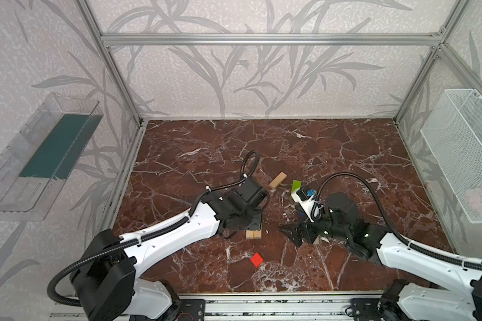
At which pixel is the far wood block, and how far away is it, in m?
(278, 178), 1.027 m
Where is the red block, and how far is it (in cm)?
(256, 259), 84.7 cm
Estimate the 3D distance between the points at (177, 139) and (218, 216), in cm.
69.4
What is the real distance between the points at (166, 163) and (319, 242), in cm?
64.3
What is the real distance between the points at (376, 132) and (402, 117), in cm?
16.4
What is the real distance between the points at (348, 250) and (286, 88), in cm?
72.7
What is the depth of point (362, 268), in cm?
84.0
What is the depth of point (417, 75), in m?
1.10
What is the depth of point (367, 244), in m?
0.60
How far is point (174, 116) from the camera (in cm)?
128.2
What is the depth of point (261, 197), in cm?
65.9
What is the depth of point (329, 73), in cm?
111.3
